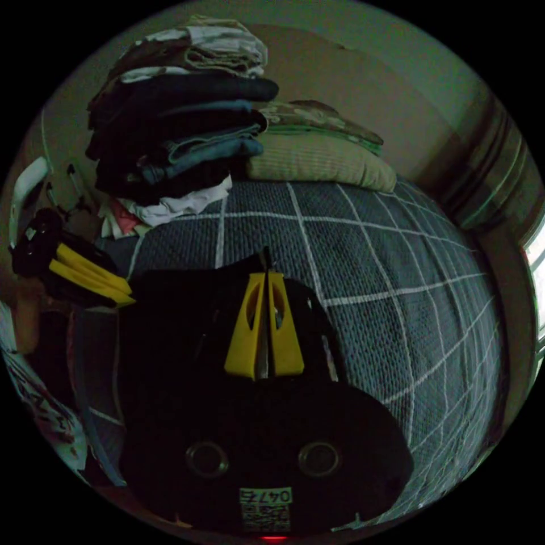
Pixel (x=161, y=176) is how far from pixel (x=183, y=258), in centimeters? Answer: roughly 15.8 centimeters
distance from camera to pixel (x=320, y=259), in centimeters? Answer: roughly 32.5 centimeters
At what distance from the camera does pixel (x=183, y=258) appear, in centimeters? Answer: roughly 28.5 centimeters
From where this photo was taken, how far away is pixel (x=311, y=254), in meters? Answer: roughly 0.330 meters
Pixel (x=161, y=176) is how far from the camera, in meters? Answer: roughly 0.205 meters
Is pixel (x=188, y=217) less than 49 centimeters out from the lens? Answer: yes
